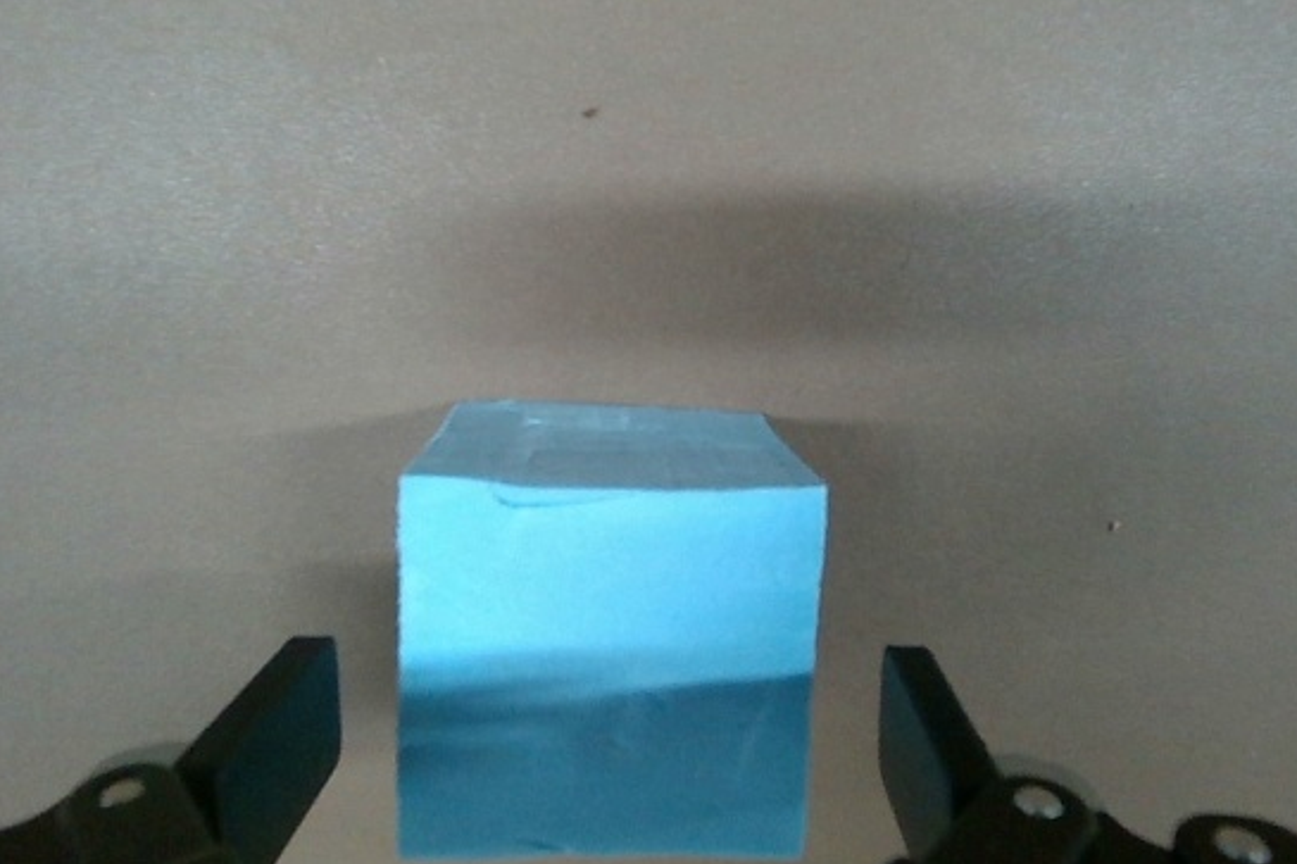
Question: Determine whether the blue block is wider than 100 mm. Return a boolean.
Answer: False

